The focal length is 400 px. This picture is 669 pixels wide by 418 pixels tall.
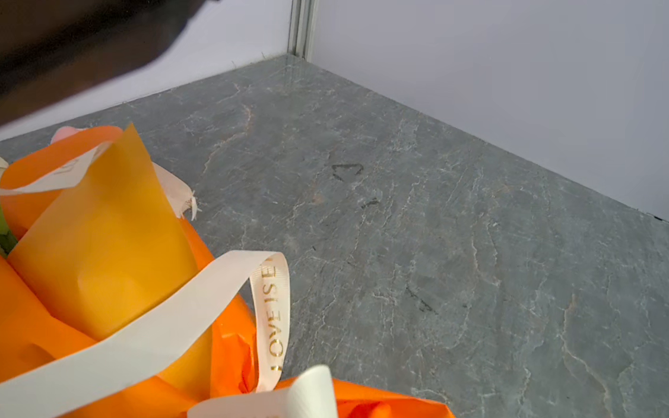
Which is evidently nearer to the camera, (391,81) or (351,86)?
(351,86)

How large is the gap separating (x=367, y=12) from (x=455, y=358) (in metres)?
0.613

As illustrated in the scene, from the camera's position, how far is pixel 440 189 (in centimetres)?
51.2

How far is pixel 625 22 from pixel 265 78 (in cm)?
49.1

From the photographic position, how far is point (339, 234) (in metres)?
0.412

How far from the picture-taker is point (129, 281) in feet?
0.681

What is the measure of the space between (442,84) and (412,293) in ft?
1.502

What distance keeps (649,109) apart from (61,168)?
27.35 inches

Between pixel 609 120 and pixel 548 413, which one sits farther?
pixel 609 120

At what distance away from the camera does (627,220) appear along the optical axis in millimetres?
538

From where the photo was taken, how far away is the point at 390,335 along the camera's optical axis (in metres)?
0.326

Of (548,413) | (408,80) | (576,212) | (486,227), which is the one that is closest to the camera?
(548,413)

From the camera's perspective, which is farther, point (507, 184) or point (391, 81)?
point (391, 81)

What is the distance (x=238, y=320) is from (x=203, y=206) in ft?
0.694

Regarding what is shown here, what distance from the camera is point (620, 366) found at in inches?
13.81

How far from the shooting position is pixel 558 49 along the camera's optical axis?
0.632m

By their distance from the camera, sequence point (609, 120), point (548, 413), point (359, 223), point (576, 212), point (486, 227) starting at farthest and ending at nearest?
point (609, 120), point (576, 212), point (486, 227), point (359, 223), point (548, 413)

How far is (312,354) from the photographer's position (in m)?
0.297

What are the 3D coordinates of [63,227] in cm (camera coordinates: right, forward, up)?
(-15.6, 21.5, -1.0)

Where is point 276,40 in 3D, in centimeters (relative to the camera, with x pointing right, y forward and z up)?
(-11.4, 79.5, 29.4)

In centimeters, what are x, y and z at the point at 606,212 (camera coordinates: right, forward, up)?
(33.6, 54.6, -0.9)

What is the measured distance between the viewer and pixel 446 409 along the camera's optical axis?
0.627 feet

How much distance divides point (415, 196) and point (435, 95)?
1.016 feet
